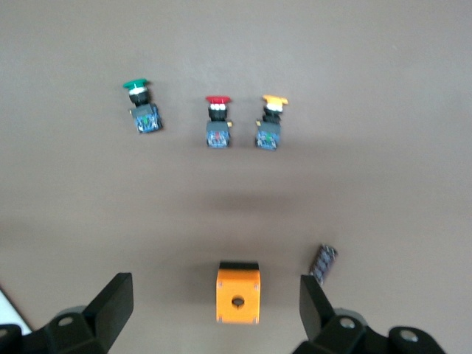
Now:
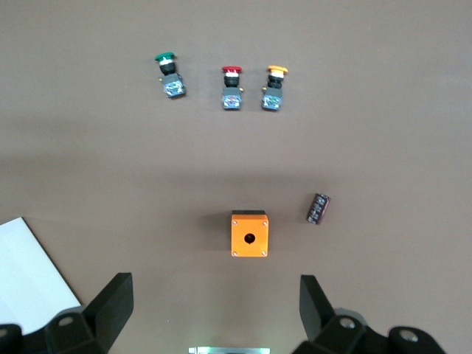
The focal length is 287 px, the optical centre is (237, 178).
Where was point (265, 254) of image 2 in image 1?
[256, 322]
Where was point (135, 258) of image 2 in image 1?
hidden
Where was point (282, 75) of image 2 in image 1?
[280, 108]
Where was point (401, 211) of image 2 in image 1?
[424, 266]
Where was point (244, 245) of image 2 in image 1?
[231, 310]
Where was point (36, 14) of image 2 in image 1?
out of view
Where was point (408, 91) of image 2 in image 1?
[441, 126]
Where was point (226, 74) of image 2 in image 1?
[210, 105]
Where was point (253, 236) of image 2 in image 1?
[242, 300]
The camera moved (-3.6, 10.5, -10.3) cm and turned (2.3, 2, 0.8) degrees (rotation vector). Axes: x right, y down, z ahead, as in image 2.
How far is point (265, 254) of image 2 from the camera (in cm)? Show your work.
Match in image 1: (256, 322)
Lens distortion: small
Corrected for the turn = (256, 322) rotated by (-2.3, -2, -0.8) degrees = (248, 336)
Parallax in y = 336 − 254 = 82 px
Pixels from centre = 336 − 178 = 158 px
Depth = (focal length × move down − pixels from centre × move ahead) ÷ parallax = (287 × 10.5 − 158 × (-10.3)) ÷ 82 = (3013.5 − (-1627.4)) ÷ 82 = 4640.9 ÷ 82 = 56.6 cm
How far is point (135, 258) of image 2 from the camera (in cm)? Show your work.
Match in image 1: hidden, so can't triangulate
Estimated depth ≈ 64.0 cm
